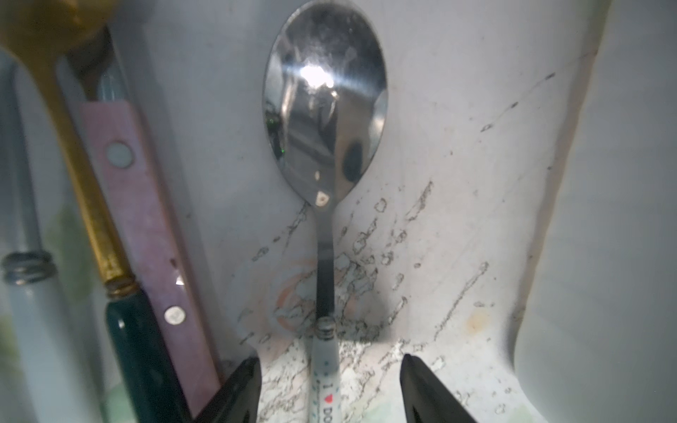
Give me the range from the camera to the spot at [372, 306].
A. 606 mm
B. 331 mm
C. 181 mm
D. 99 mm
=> D
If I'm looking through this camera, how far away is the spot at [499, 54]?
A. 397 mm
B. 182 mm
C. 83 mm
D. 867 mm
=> C
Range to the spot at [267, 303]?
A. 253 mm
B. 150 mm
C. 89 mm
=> C
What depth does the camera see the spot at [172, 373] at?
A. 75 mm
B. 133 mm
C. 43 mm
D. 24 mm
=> A
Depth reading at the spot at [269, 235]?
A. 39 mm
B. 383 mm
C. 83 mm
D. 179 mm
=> C
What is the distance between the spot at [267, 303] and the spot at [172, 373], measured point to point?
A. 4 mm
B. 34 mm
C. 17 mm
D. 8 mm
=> B
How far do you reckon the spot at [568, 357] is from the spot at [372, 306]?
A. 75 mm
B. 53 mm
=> A
